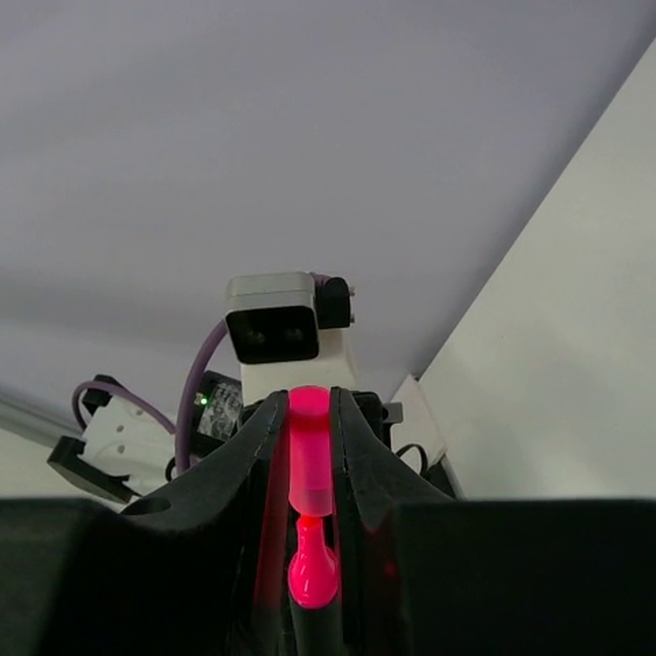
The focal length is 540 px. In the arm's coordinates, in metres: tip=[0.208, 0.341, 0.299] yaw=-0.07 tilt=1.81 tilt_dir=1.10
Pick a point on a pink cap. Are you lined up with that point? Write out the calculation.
Pink cap: pixel (310, 451)
Where the gripper would land, going straight down: (317, 405)
Gap right in the image: about -0.013 m
Gap up in the image: about -0.003 m
Image right, in the arm's axes = (cos(yaw), sin(yaw)) = (cos(-0.07), sin(-0.07)) = (0.998, -0.070)
Image up, in the arm's axes = (-sin(yaw), cos(yaw)) = (0.070, 0.998)
Move = gap right * image right + gap up * image up = -0.013 * (0.998, -0.070) + (-0.003) * (0.070, 0.998) = (-0.013, -0.002) m
Goal = tip + move = (0.208, 0.341) + (-0.013, -0.002) = (0.195, 0.339) m
Distance to move = sqrt((-0.013)^2 + (-0.002)^2) = 0.013 m
Lined up (within 0.02 m)? 0.013 < 0.02, so yes
